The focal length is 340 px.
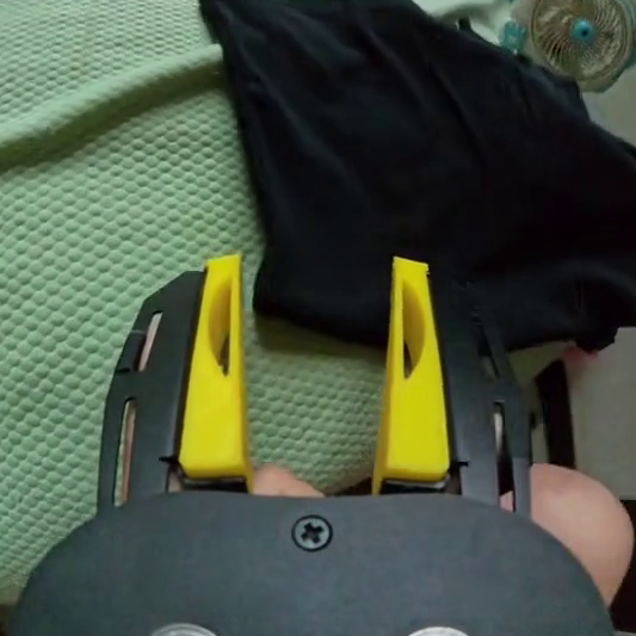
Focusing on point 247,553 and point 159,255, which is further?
point 159,255

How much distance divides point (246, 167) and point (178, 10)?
13.9cm

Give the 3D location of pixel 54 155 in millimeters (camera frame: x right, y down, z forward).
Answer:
(-134, -77, 123)

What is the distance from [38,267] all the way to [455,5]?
0.550 m

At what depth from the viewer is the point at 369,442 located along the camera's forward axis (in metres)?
0.199

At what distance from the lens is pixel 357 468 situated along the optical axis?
0.198 m

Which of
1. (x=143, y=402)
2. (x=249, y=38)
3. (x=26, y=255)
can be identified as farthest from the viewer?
(x=249, y=38)

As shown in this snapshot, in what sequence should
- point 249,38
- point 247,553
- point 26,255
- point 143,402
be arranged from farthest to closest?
point 249,38 → point 26,255 → point 143,402 → point 247,553

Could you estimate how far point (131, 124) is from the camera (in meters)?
0.143

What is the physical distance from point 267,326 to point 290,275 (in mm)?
29

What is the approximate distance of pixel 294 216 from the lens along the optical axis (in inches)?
6.85

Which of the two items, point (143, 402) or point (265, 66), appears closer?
point (143, 402)

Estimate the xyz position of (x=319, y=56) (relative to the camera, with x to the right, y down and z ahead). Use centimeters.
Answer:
(0.1, -17.5, 18.2)

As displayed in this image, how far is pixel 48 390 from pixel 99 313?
0.044m

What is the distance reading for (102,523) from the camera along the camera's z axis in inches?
1.91

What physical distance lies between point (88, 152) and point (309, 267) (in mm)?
133

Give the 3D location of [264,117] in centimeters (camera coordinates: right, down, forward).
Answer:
(-3.1, -11.5, 16.9)

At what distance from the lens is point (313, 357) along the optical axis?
0.182m

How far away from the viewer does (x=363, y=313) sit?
0.600 feet

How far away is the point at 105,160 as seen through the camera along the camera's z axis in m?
0.137

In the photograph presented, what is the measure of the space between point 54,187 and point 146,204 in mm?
49

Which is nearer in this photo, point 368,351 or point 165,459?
point 165,459

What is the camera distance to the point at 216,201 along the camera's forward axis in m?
0.165
